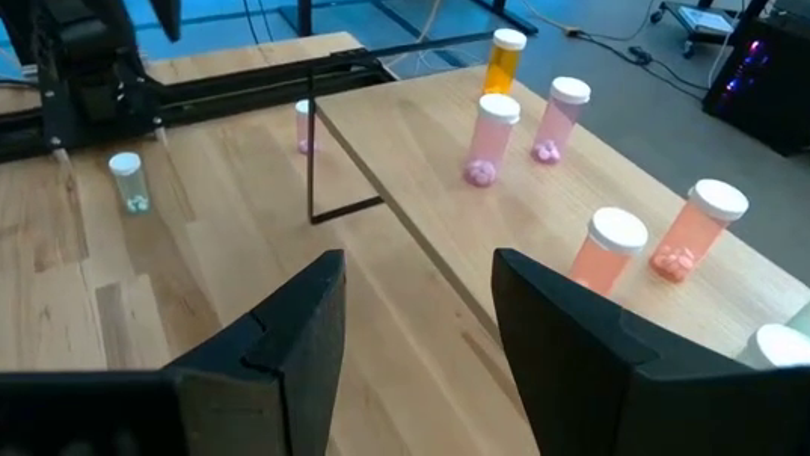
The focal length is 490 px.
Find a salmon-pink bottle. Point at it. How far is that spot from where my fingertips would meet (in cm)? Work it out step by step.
Where the fingertips would meet: at (427, 266), depth ≈ 10.9 cm
Salmon-pink bottle: at (718, 204), depth ≈ 25.3 cm
Ahead = object depth − fingertip depth = 25.3 − 10.9 = 14.4 cm
Right of the fingertips ≈ 16.7 cm
Down from the fingertips ≈ -0.7 cm
Total distance = √(ahead² + right² + down²) = √(14.4² + 16.7² + (-0.7)²) = 22.1 cm
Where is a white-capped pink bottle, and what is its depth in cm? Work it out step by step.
Position in the image: (570, 92)
Edges: (547, 162), (574, 79)
Size in pixels = √((574 − 547)² + (162 − 79)²) = 87 px
Actual size ≈ 6.5 cm
Distance from the camera = focal length × actual size ÷ size in pixels = 490 × 6.5 ÷ 87 = 36.6 cm
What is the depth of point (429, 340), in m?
0.41
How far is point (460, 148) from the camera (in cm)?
37.6
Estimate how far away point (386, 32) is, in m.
2.82
